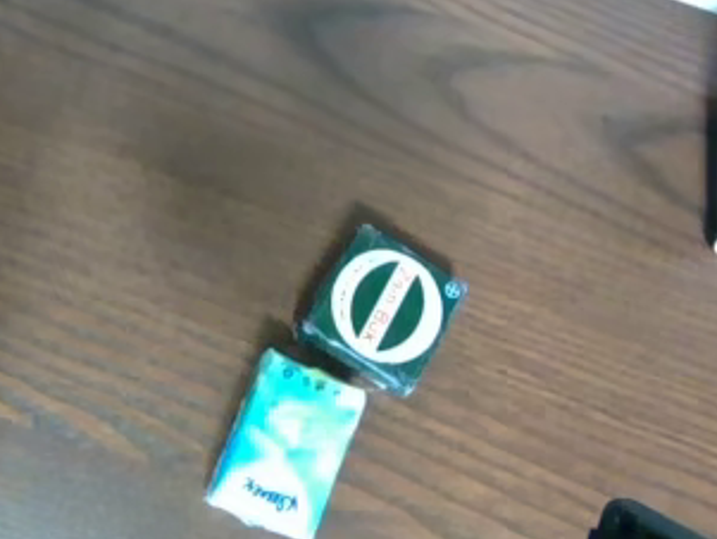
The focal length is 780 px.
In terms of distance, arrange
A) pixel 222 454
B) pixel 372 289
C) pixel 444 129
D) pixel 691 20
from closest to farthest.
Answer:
pixel 222 454
pixel 372 289
pixel 444 129
pixel 691 20

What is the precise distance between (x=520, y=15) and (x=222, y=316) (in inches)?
10.04

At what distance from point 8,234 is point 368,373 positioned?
19.2 cm

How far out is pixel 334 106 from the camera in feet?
1.426

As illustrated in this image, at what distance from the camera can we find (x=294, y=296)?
1.320 ft

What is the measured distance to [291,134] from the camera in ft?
1.388

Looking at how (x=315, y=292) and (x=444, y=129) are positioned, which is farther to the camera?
(x=444, y=129)

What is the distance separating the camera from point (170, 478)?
0.363 metres

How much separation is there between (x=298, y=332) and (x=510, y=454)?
0.125 meters

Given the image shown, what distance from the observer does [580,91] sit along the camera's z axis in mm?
481

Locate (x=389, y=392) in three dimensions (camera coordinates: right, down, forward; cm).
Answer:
(1.4, 6.3, 40.5)

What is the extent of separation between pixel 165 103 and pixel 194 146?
29 millimetres

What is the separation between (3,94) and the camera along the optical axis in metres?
0.381

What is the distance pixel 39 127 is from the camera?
38.3 centimetres

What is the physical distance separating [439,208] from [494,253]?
0.125ft

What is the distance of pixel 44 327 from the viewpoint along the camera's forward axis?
0.361 m

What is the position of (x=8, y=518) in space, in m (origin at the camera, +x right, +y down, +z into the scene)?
(-0.162, 0.117, 0.337)

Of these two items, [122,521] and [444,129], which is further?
[444,129]

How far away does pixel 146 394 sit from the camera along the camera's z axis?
369 millimetres

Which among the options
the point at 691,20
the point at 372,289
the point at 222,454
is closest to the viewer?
the point at 222,454

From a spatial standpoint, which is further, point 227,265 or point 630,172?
point 630,172

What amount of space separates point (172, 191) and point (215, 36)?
94 mm

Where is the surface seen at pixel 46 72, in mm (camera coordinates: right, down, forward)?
(-166, -106, 391)
